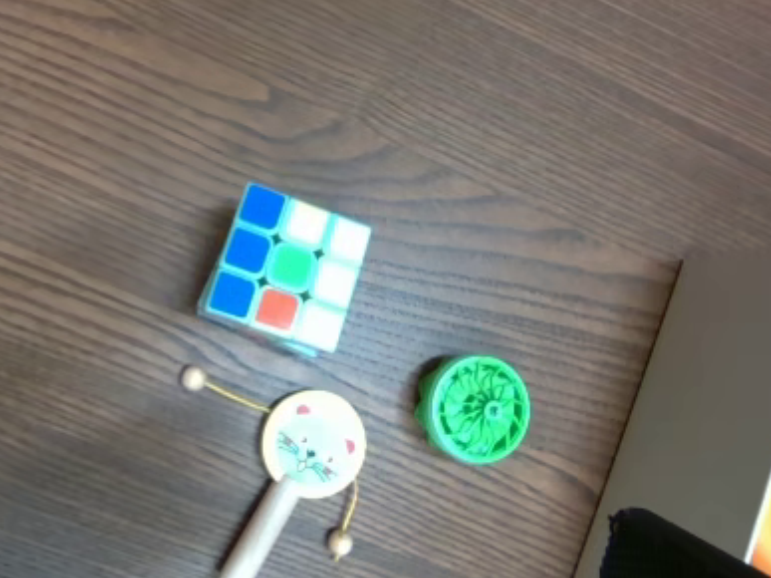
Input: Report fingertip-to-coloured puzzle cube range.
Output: 175 mm away.
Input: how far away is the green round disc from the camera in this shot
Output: Estimated at 309 mm.
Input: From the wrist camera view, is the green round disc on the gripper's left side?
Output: nope
